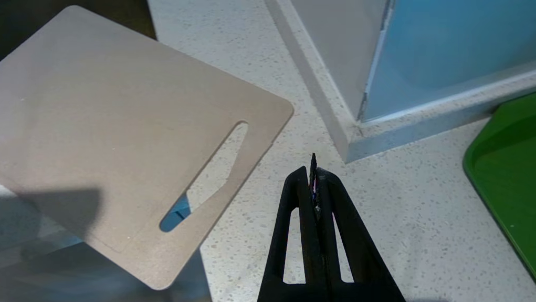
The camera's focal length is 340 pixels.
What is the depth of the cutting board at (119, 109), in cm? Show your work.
Real size ≈ 24.7 cm
Edges: (47, 215), (164, 45)
Size in the image = √((164 − 47)² + (215 − 45)²) = 206 px
Distance = focal length × real size / size in the image = 340 × 24.7 / 206 = 40.8 cm
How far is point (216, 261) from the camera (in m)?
0.327
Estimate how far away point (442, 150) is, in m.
0.359
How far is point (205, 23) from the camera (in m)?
0.457
